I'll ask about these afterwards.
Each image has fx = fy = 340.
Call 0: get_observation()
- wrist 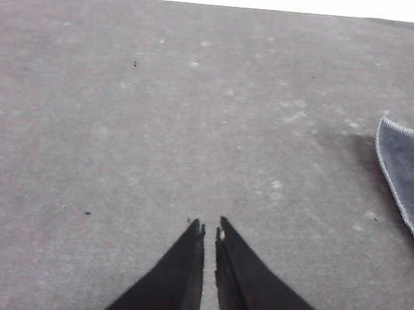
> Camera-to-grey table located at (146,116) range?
Its depth is about 35.9 centimeters.
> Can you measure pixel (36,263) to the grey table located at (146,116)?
Close to 18.1 centimeters.
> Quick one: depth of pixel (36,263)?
Depth: 22.1 centimeters.
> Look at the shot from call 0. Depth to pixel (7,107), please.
Around 34.6 centimeters.
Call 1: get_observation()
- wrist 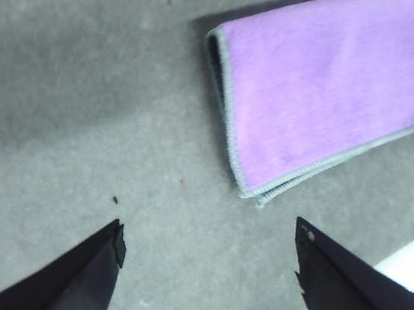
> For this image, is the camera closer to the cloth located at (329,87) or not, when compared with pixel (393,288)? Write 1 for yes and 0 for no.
0
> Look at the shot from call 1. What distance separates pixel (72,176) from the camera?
Approximately 20.1 centimeters.
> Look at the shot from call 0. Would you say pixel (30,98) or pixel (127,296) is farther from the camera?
Pixel (30,98) is the more distant one.
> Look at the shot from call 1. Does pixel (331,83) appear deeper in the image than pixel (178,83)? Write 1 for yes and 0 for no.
1
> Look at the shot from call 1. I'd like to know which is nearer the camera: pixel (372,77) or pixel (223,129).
pixel (223,129)
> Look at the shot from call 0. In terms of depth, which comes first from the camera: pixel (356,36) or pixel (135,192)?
Pixel (135,192) is the nearer one.
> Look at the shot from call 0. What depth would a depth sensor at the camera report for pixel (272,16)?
The depth is 67.0 centimeters.
